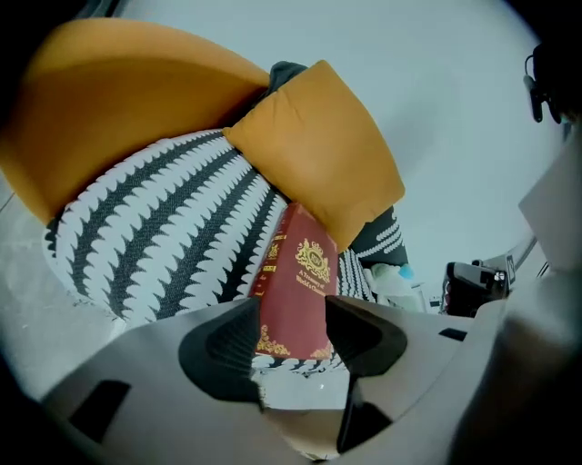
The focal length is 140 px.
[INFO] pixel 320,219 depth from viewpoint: 350mm.
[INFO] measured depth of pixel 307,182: 304mm.
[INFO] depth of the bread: Bread not visible.
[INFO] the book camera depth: 206mm.
